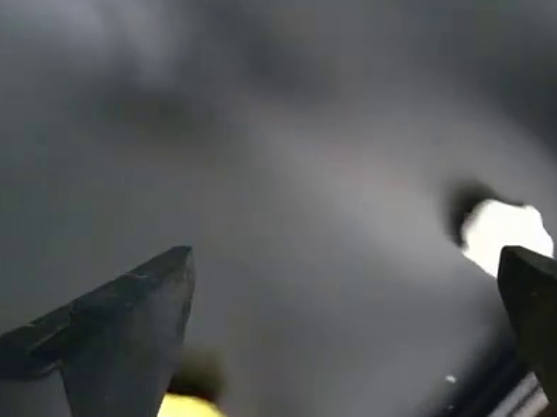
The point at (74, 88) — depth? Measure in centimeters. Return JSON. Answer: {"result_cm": 17.1}
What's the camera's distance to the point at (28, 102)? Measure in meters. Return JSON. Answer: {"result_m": 0.171}
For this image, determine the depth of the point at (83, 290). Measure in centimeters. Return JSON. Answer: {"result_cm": 20.3}
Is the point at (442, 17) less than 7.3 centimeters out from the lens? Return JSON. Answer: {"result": false}
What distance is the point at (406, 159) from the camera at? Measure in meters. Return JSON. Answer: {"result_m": 0.195}
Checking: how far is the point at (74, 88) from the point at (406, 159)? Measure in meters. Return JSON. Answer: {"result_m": 0.134}
